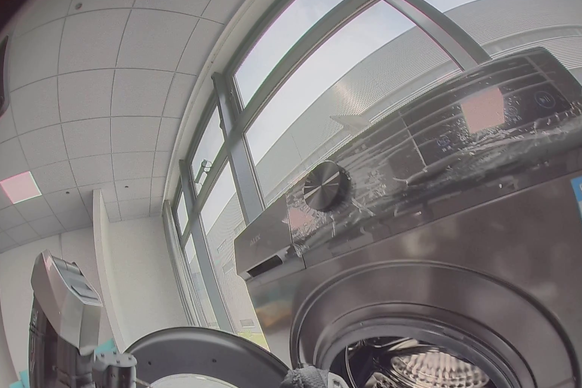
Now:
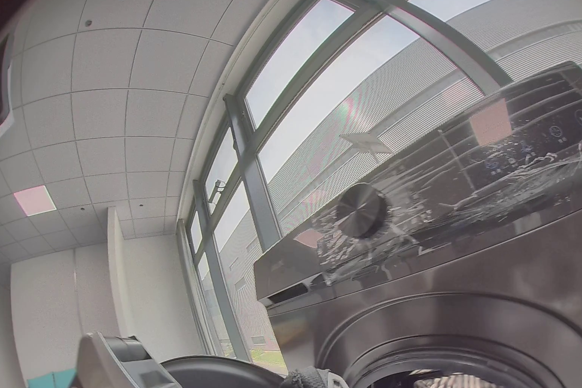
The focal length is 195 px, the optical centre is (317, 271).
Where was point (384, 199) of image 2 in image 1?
[347, 175]
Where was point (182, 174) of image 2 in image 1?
[168, 154]
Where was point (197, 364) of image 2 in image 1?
[179, 334]
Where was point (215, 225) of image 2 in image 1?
[202, 205]
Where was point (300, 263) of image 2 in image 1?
[275, 237]
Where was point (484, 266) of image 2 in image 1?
[436, 236]
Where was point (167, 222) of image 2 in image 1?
[152, 203]
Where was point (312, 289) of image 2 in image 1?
[285, 260]
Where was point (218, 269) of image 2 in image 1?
[205, 251]
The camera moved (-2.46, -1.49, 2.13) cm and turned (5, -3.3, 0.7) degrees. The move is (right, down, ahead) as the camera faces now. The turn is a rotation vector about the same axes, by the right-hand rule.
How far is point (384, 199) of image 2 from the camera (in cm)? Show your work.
Match in image 1: (347, 175)
Lens distortion: too large to triangulate
Depth by eye ≈ 18.7 cm
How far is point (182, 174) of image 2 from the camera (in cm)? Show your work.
Match in image 1: (168, 154)
Lens distortion: too large to triangulate
Depth by eye ≈ 235.1 cm
